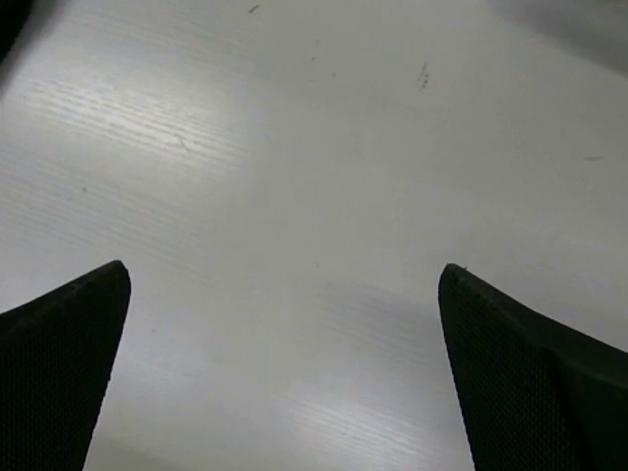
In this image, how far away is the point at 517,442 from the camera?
0.315ft

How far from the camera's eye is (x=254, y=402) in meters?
0.36

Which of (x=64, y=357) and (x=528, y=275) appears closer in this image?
(x=64, y=357)

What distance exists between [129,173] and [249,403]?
169 millimetres

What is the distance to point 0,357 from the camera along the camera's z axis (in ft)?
0.29

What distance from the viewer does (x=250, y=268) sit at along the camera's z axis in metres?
0.36

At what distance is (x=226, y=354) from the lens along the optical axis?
1.185ft

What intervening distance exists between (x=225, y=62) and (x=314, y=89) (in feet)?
0.20

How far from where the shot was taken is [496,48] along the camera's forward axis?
34.3 centimetres

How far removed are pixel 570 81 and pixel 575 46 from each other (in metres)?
0.02

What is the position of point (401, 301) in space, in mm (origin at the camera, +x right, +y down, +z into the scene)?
(56, 42, 357)

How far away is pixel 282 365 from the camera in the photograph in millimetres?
361

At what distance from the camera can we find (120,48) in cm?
34.6

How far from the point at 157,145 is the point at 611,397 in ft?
1.07

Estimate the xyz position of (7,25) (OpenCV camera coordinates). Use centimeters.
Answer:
(-19.7, -13.5, 33.9)

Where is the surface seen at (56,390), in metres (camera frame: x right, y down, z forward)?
(-0.050, 0.030, 0.108)

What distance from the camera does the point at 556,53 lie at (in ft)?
1.12

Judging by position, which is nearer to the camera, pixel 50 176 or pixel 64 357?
pixel 64 357

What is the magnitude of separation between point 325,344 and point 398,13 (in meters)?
0.22

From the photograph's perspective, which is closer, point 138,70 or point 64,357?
point 64,357

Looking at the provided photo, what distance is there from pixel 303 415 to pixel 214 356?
0.230ft
